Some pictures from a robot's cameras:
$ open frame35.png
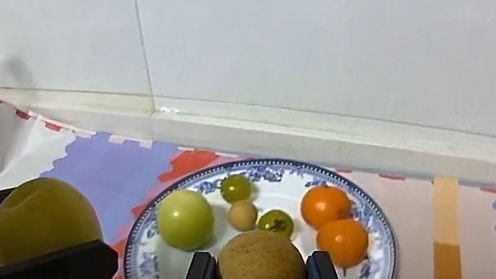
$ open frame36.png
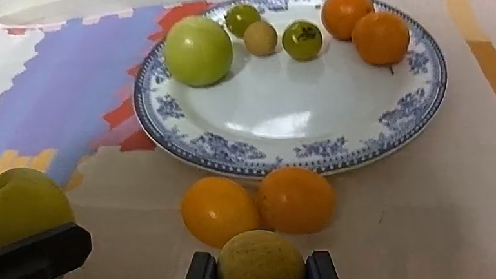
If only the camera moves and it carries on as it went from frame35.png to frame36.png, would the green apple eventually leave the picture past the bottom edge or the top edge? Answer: the top edge
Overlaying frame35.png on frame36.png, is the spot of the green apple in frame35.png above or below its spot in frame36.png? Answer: below
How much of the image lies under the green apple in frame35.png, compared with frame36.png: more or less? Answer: less
